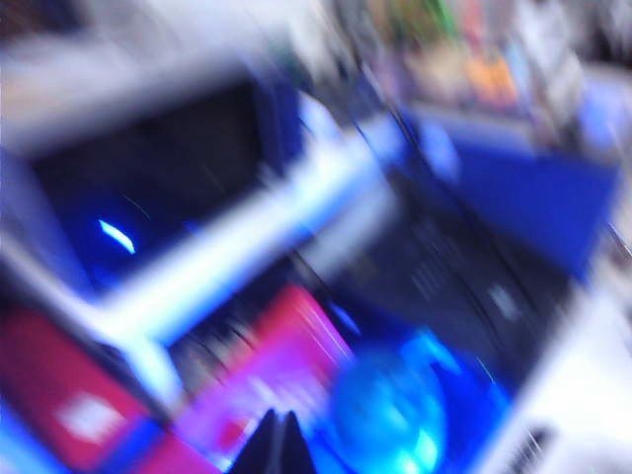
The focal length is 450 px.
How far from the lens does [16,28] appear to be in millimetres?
776

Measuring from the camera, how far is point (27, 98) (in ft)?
1.651

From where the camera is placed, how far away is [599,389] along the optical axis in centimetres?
59.4

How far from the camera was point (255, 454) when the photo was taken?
8.1cm

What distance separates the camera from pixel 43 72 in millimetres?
563

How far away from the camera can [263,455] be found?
81mm

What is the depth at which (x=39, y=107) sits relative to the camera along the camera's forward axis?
0.481m

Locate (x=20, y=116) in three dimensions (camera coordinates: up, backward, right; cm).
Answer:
(12.6, -46.5, -31.5)

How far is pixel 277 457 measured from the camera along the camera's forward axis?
81mm

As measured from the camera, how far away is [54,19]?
2.634ft
